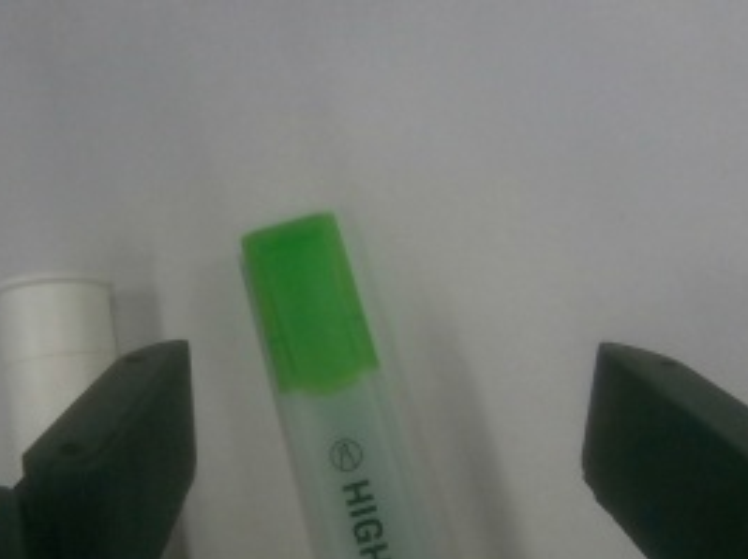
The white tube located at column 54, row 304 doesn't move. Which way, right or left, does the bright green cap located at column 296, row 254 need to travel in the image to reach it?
Left.

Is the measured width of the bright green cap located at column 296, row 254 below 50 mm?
Yes.

